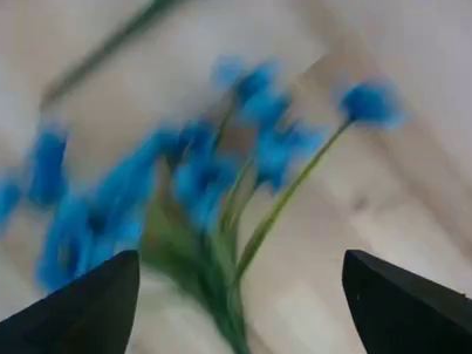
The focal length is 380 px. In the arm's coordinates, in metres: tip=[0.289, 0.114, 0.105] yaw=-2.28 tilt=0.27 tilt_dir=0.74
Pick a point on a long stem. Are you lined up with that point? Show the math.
Long stem: at (269, 219)
Going straight down, the gripper lands at: (288, 175)
Offset right in the picture ≈ -0.009 m
Offset up in the picture ≈ -0.026 m
Picture right, in the arm's axes = (cos(yaw), sin(yaw)) = (cos(-2.28), sin(-2.28)) = (-0.651, -0.759)
Picture up, in the arm's axes = (-sin(yaw), cos(yaw)) = (0.759, -0.651)
Move = offset right × picture right + offset up × picture up = -0.009 × (-0.651, -0.759) + (-0.026) × (0.759, -0.651) = (-0.014, 0.024) m
Goal = tip + move = (0.289, 0.114) + (-0.014, 0.024) = (0.275, 0.138) m
Length of the move = √((-0.014)² + 0.024²) = 0.028 m
Lined up (within 0.02 m)? 0.028 ≥ 0.02, so no
